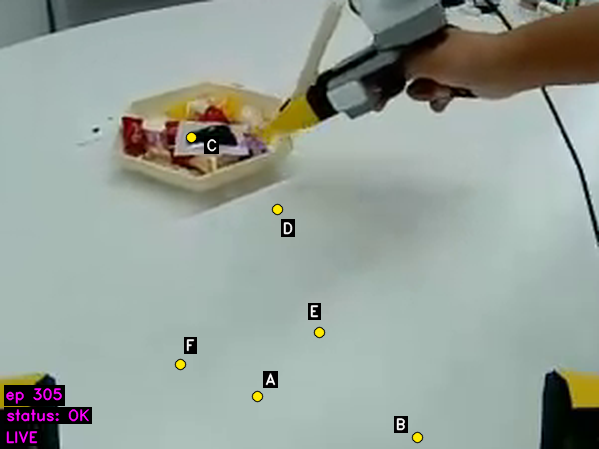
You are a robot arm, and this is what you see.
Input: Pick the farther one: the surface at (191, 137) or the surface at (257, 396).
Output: When the surface at (191, 137) and the surface at (257, 396) are compared by camera distance, the farther is the surface at (191, 137).
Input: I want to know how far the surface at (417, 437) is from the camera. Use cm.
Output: By my estimate, the surface at (417, 437) is 24.6 cm from the camera.
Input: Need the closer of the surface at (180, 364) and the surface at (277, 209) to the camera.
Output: Comparing how far the surface at (180, 364) and the surface at (277, 209) are from the camera, the nearer is the surface at (180, 364).
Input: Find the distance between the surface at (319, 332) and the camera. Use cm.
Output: The surface at (319, 332) has a depth from the camera of 30.7 cm.
